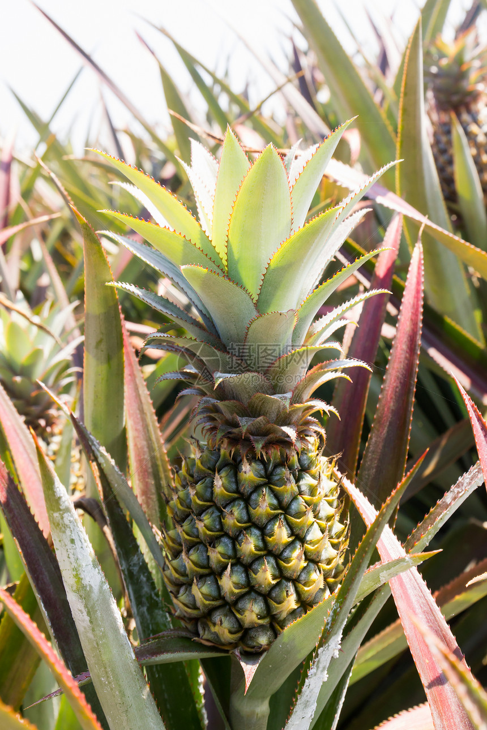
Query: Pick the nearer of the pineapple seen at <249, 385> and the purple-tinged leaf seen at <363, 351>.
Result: The pineapple is closer to the camera.
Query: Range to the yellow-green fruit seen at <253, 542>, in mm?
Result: 308 millimetres, roughly.
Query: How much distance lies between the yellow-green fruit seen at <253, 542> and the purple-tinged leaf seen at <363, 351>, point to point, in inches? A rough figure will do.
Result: That's roughly 7 inches.
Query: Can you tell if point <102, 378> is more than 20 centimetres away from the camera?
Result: Yes
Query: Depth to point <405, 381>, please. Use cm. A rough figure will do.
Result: Depth: 40 centimetres.
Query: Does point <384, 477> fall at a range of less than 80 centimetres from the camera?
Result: Yes
